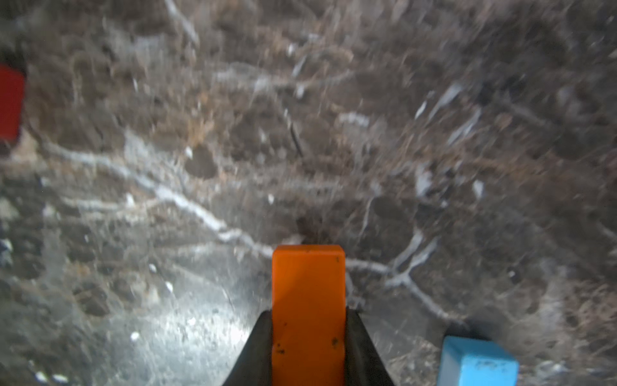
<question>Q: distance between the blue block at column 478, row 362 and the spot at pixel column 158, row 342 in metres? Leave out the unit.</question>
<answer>0.158</answer>
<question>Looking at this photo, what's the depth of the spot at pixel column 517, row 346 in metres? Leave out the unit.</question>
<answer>0.118</answer>
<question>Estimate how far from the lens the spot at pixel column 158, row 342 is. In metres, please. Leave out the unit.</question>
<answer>0.111</answer>
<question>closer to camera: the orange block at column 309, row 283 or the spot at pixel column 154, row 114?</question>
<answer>orange block at column 309, row 283</answer>
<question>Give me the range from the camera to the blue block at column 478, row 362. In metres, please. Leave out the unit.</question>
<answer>0.102</answer>
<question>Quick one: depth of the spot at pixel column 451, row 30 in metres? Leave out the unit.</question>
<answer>0.113</answer>
